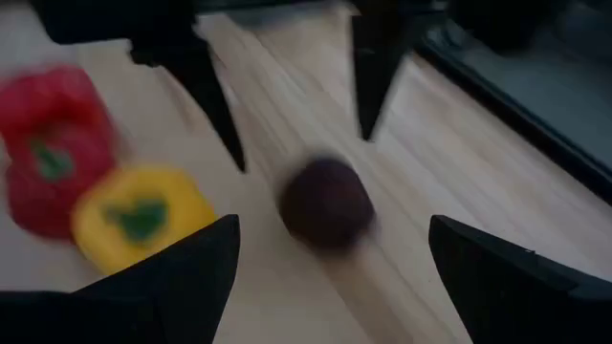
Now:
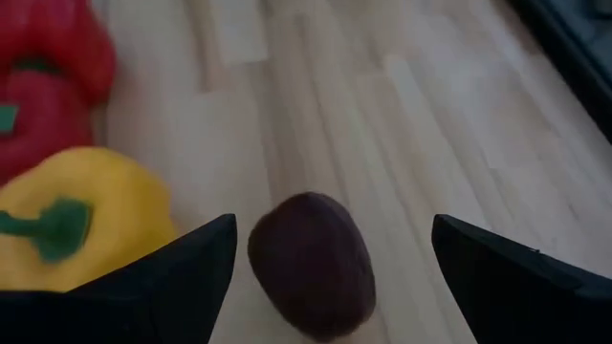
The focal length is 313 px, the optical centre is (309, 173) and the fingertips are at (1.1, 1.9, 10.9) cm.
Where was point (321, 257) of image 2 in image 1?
[339, 200]
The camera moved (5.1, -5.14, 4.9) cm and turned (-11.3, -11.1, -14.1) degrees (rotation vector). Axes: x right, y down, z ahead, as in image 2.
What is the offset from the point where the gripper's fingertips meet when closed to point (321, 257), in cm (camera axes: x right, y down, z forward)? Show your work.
Match in image 1: (339, 200)
Lens distortion: small
With the camera's turn undone = (339, 200) rotated by (11.3, 11.1, 14.1) degrees = (402, 153)
Shift in y = 153 - 257 = -104 px
Pixels from centre = 153 - 173 = -20 px
Depth = (focal length · move down - pixels from centre · move ahead) / shift = (313 · (-5.14) - (-20) · 4.9) / (-104) = (-1608.82 - (-98)) / (-104) = -1510.82 / (-104) = 14.5 cm
Right of the camera = (x - centre x) · depth / focal length = (321 - 309) · 14.5 / 313 = 0.6 cm
Down from the camera = (y - centre y) · depth / focal length = (257 - 173) · 14.5 / 313 = 3.9 cm
From the fingertips = (right, down, depth) - fingertips = (0.6, 3.9, 14.5) - (1.1, 1.9, 10.9) = (-0.5, 2.0, 3.6) cm
Between the fingers? no
